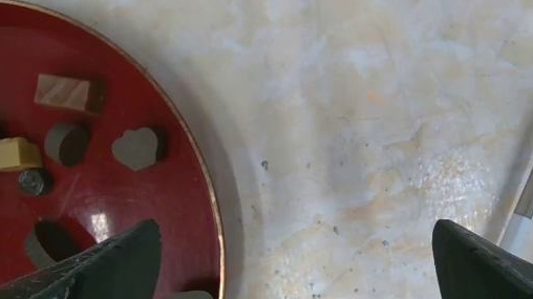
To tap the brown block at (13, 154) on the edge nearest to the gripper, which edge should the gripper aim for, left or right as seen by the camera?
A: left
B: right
B
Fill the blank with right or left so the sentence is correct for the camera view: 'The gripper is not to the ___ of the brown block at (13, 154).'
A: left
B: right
A
